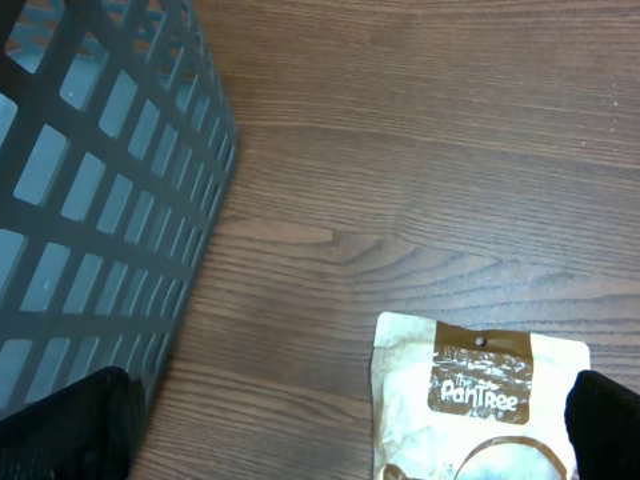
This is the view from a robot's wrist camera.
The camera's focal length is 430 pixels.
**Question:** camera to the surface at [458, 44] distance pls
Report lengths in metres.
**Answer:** The depth is 0.374 m.

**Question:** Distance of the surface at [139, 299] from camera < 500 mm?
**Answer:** yes

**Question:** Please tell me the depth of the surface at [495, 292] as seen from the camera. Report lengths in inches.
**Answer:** I'd say 12.7 in.

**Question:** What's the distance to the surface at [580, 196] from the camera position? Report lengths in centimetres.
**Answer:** 33.0 cm.

